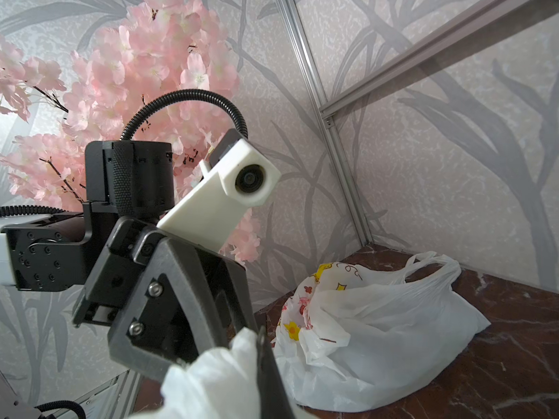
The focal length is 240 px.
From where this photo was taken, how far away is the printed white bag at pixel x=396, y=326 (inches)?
15.4

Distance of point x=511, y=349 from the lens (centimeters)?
34.2

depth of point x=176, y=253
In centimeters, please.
12.0

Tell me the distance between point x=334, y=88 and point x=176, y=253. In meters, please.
0.653

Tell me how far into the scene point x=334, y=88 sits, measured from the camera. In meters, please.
0.652

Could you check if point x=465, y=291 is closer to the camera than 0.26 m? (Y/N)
N

